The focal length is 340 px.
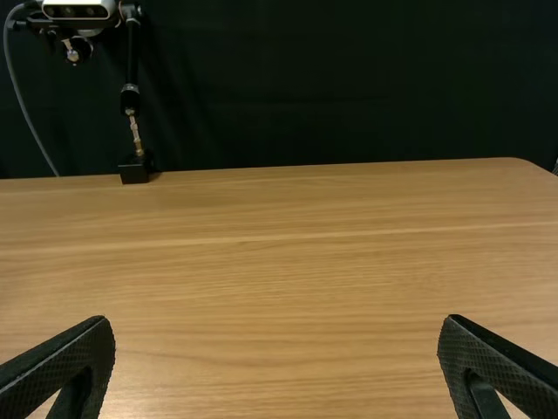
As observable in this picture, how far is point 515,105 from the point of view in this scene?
0.703m

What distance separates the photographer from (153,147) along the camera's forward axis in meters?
0.724

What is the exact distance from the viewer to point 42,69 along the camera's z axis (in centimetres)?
62.8

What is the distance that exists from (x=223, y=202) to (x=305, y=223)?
0.134 meters

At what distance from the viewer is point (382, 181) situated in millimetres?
558

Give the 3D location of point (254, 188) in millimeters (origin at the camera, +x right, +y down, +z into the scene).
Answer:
(-31, -36, 548)

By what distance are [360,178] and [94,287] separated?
41.9cm

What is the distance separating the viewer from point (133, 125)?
0.584m

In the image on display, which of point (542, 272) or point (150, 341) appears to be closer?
point (150, 341)

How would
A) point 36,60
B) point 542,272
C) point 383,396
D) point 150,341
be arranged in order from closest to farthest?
point 383,396
point 150,341
point 542,272
point 36,60

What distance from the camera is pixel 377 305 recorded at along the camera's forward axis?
321 mm

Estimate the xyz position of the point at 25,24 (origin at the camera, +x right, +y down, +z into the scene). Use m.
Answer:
(-0.328, -0.248, 0.445)

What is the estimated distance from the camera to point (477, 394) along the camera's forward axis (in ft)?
0.262

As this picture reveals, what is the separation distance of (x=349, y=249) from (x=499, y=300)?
0.507 feet

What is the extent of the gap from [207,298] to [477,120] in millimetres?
688

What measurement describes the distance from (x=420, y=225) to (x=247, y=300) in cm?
25.0

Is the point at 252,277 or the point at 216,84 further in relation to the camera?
the point at 216,84

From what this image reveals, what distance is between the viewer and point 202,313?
0.319 meters

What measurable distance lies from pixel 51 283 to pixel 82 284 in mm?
36

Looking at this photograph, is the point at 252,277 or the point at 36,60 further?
the point at 36,60

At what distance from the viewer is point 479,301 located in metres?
0.319

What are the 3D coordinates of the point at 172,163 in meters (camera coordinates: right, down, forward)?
(-0.222, -0.104, 0.742)

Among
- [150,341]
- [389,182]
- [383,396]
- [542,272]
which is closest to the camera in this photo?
[383,396]
